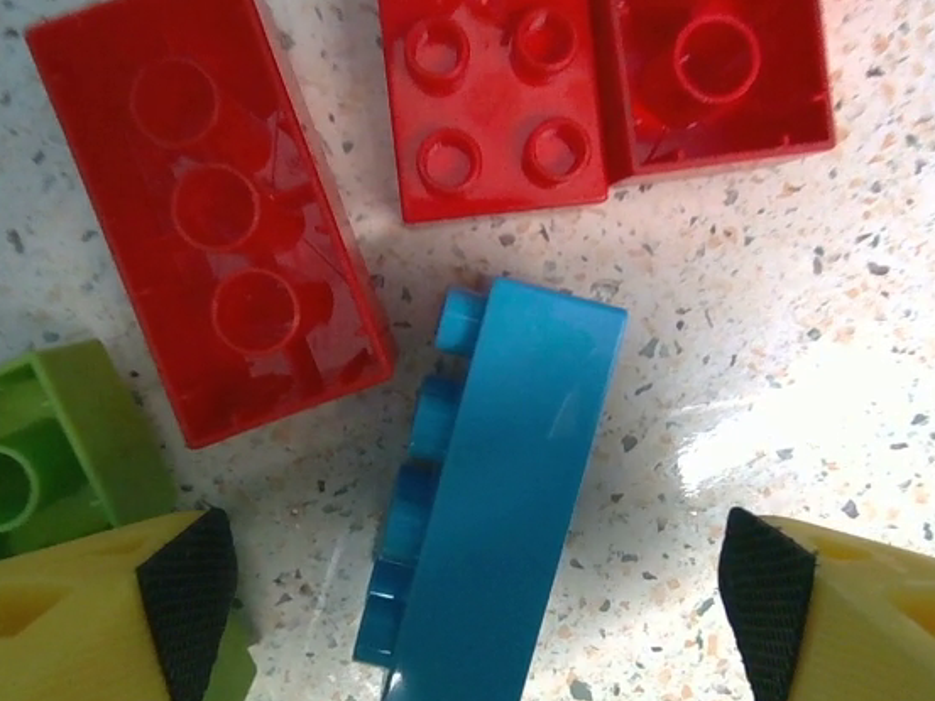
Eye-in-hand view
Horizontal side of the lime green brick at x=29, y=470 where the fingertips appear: right
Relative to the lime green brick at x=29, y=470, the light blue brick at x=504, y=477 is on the right in the image.
